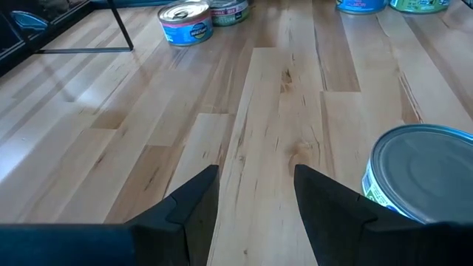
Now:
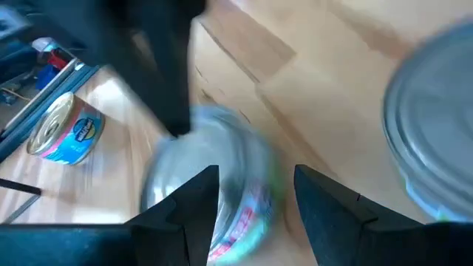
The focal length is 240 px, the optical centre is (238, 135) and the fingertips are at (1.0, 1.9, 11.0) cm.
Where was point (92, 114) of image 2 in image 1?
[209, 26]
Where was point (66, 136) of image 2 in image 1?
[187, 26]
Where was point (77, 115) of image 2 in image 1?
[203, 19]
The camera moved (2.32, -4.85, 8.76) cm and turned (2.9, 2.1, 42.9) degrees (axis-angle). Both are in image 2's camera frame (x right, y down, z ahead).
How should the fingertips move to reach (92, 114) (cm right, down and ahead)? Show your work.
Same point in image 1: (209, 26)
Lens distortion: small
With the camera's turn undone = (209, 26) rotated by (-2.9, -2.1, -42.9) degrees = (140, 89)
Shift in x = 140 - 92 = 48 px
Pixels from centre = 140 - 238 = -98 px
Depth = (focal length · move right - pixels from centre · move ahead) / shift = (240 · 2.32 - (-98) · 8.76) / 48 = (556.8 - (-858.48)) / 48 = 1415.28 / 48 = 29.5 cm
Right of the camera = (x - centre x) · depth / focal length = (92 - 238) · 29.5 / 240 = -17.9 cm
Down from the camera = (y - centre y) · depth / focal length = (114 - 135) · 29.5 / 240 = -2.6 cm
Offset = (right, down, depth) - fingertips = (-17.9, -2.6, 29.5) - (1.0, 1.9, 11.0) = (-18.9, -4.5, 18.5) cm
Would the fingertips close on that exact spot? no
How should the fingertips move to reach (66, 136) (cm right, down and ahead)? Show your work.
Same point in image 1: (187, 26)
Lens distortion: small
With the camera's turn undone = (187, 26) rotated by (-2.9, -2.1, -42.9) degrees = (123, 104)
Shift in x = 123 - 66 = 57 px
Pixels from centre = 123 - 238 = -115 px
Depth = (focal length · move right - pixels from centre · move ahead) / shift = (240 · 2.32 - (-115) · 8.76) / 57 = (556.8 - (-1007.4)) / 57 = 1564.2 / 57 = 27.4 cm
Right of the camera ≈ -19.8 cm
Down from the camera ≈ 0.1 cm
Offset = (right, down, depth) - fingertips = (-19.8, 0.1, 27.4) - (1.0, 1.9, 11.0) = (-20.8, -1.8, 16.4) cm
Would the fingertips close on that exact spot? no
